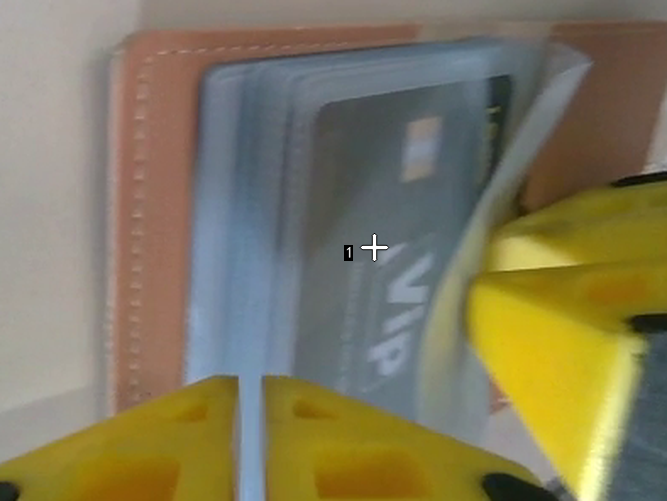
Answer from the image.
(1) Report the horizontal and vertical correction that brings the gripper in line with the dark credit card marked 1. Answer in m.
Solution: 0.021 m right, then 0.010 m up
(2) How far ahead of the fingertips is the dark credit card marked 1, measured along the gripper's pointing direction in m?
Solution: 0.026 m
